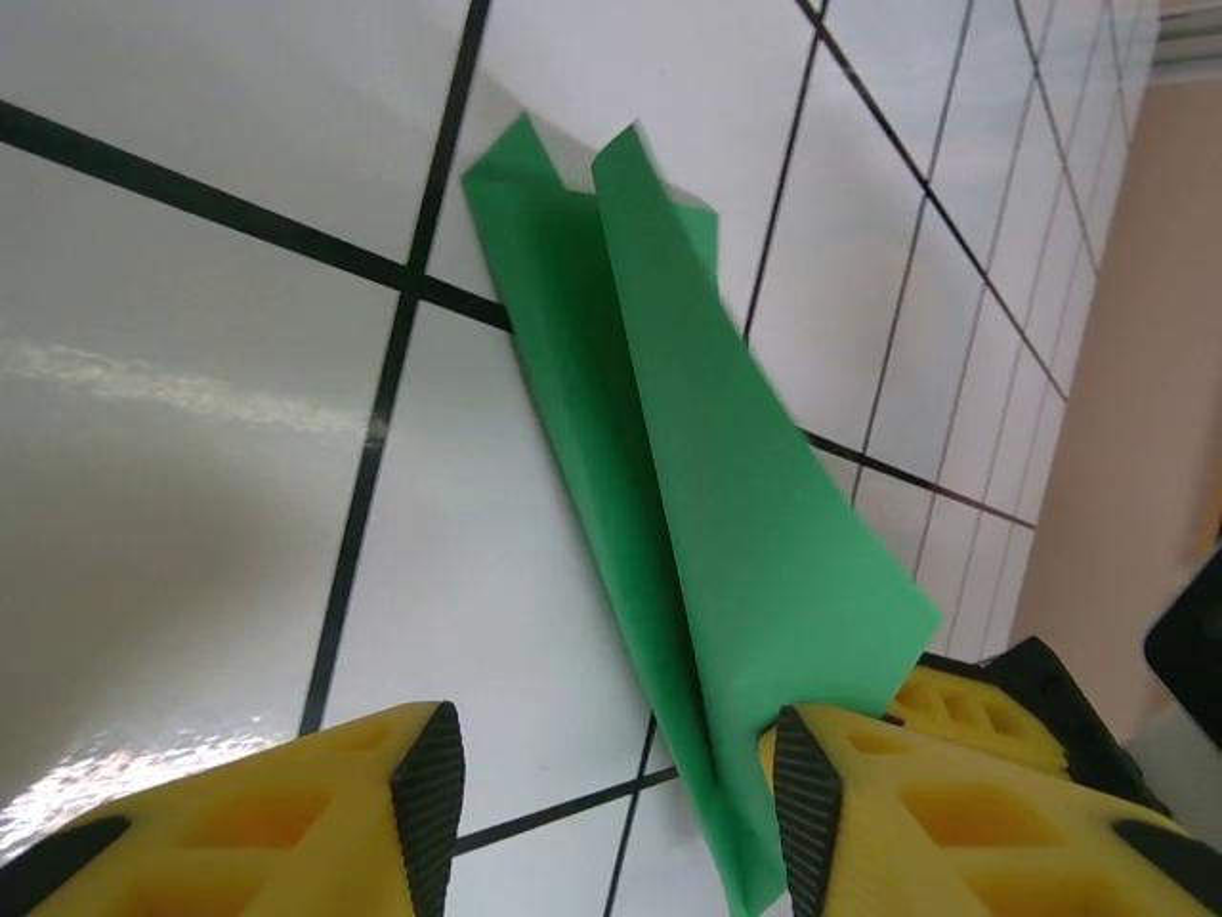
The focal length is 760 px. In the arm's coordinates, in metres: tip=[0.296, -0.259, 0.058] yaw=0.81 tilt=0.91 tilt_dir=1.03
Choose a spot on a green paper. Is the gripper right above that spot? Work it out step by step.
Green paper: pixel (757, 600)
Where the gripper would land: (382, 620)
Error right in the image ≈ 0.041 m
Error up in the image ≈ 0.002 m
Image right, in the arm's axes = (cos(yaw), sin(yaw)) = (cos(0.81), sin(0.81)) = (0.689, 0.724)
Image up, in the arm's axes = (-sin(yaw), cos(yaw)) = (-0.724, 0.689)
Move = error right * image right + error up * image up = 0.041 * (0.689, 0.724) + 0.002 * (-0.724, 0.689) = (0.027, 0.031) m
Target = tip + move = (0.296, -0.259) + (0.027, 0.031) = (0.323, -0.228) m
Length of the move = sqrt(0.027^2 + 0.031^2) = 0.041 m
Lined up (within 0.02 m)? 0.041 >= 0.02, so no
